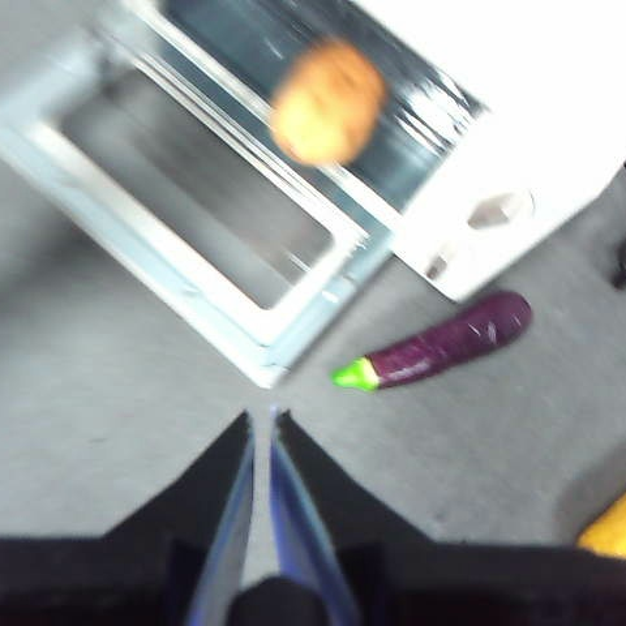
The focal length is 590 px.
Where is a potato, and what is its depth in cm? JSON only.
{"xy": [327, 103], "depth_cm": 37.6}
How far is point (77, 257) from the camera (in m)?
0.47
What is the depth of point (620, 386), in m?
0.49
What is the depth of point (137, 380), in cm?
44.1
